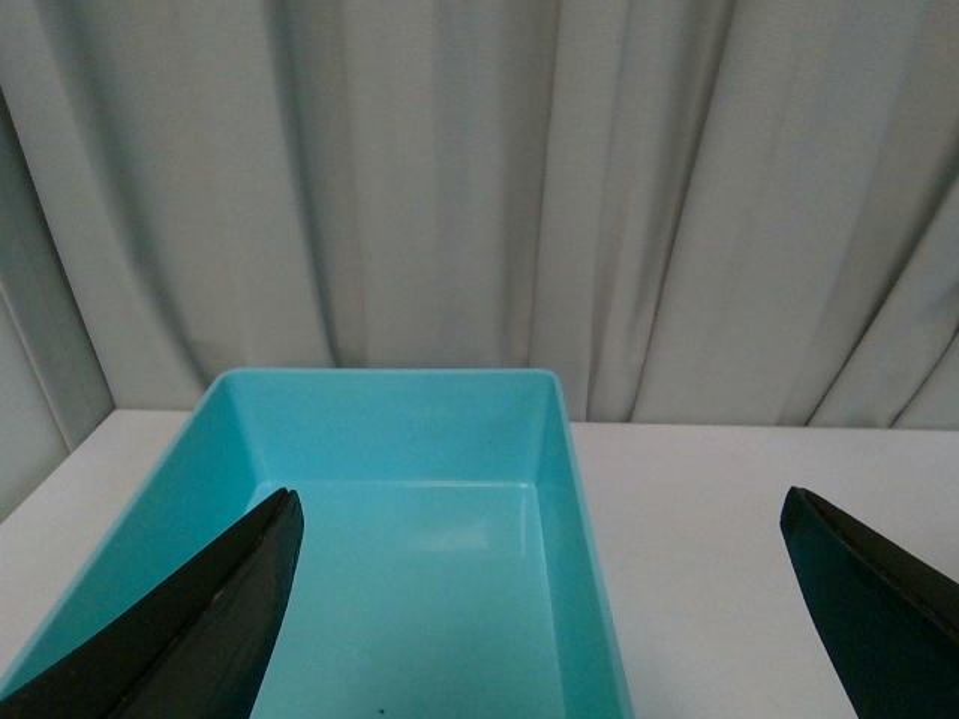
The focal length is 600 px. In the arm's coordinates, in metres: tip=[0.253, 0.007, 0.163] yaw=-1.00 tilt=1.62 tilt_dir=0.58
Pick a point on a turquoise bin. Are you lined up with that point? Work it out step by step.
Turquoise bin: pixel (447, 599)
Spot straight below the gripper: below the image
Error right in the image ~ -0.023 m
Error up in the image ~ 0.187 m
Image right, in the arm's axes = (cos(yaw), sin(yaw)) = (cos(-1.00), sin(-1.00)) = (0.540, -0.841)
Image up, in the arm's axes = (-sin(yaw), cos(yaw)) = (0.841, 0.540)
Move = error right * image right + error up * image up = -0.023 * (0.540, -0.841) + 0.187 * (0.841, 0.540) = (0.145, 0.120) m
Goal = tip + move = (0.253, 0.007) + (0.145, 0.120) = (0.398, 0.127) m
Length of the move = sqrt(0.145**2 + 0.120**2) = 0.188 m
Lined up (within 0.02 m)? 0.188 >= 0.02, so no
